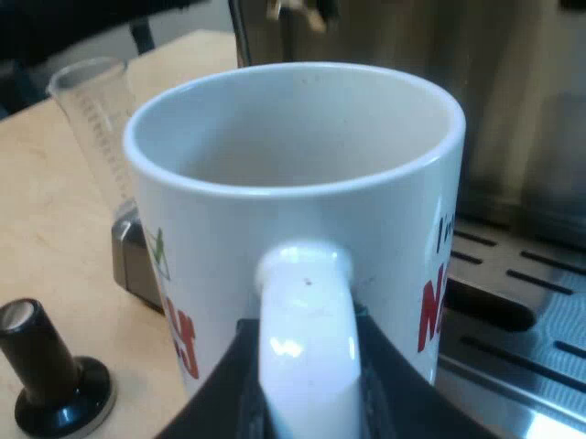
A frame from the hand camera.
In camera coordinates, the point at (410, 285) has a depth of 5.4 inches.
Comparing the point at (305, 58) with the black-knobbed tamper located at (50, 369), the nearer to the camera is the black-knobbed tamper located at (50, 369).
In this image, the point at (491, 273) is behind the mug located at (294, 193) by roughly 6.1 inches.
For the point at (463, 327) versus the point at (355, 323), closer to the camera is the point at (355, 323).
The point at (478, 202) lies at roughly 12.2 inches from the camera.
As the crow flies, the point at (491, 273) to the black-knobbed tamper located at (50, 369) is 8.6 inches.
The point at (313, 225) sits 4.5 inches from the camera.
